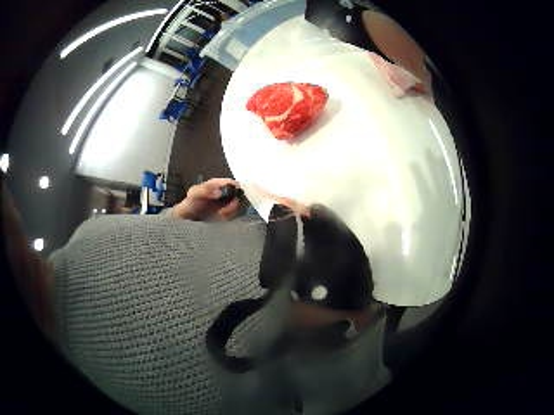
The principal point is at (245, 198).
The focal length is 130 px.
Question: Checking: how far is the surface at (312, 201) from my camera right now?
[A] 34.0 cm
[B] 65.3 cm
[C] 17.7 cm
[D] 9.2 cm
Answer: C

